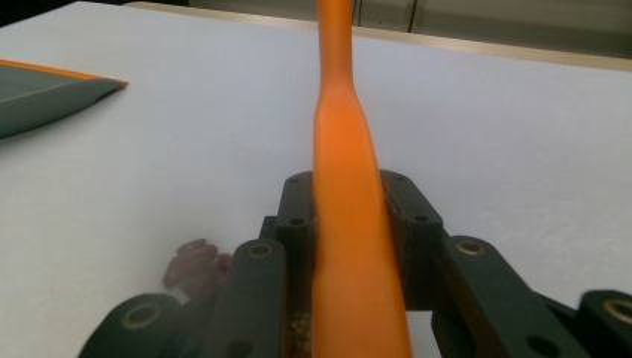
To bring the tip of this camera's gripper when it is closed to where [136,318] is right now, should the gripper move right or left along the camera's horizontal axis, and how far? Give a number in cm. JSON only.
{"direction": "left", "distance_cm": 4.1}

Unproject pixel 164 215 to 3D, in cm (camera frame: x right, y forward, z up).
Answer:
(-8.3, 17.9, -2.1)

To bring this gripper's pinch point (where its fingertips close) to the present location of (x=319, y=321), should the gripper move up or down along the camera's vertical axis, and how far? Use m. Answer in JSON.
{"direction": "down", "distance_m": 0.025}

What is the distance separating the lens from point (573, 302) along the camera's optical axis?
0.140 meters

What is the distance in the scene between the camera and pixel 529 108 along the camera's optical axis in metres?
0.273

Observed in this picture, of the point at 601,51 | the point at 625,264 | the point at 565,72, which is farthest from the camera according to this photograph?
the point at 601,51

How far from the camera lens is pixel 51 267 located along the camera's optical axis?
15.3cm

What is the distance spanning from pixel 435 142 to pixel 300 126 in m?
0.100

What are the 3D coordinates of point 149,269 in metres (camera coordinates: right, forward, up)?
(-0.079, 0.154, -0.043)

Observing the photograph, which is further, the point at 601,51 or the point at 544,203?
the point at 601,51

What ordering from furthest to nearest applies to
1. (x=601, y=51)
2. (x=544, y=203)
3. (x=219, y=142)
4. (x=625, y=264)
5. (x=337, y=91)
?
(x=601, y=51)
(x=219, y=142)
(x=544, y=203)
(x=625, y=264)
(x=337, y=91)

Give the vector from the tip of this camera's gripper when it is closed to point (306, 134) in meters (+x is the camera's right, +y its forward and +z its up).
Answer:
(-0.015, 0.125, 0.038)

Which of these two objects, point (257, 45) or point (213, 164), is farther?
point (257, 45)

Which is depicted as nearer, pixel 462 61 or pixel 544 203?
pixel 544 203

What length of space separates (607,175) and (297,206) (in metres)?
0.233

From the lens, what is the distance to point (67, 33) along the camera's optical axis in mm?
377

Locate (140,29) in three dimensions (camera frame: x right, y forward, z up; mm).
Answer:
(-213, 392, 182)

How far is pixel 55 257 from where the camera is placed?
158mm

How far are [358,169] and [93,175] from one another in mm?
187

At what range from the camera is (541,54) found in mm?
404

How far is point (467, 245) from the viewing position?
72 millimetres

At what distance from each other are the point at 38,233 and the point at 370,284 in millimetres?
183

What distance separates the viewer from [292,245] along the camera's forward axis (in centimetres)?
7.6

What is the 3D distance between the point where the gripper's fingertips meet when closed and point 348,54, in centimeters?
5.0

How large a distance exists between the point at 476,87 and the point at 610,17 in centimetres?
129.5

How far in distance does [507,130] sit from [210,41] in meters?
0.316

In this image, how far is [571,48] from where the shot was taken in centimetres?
121.4
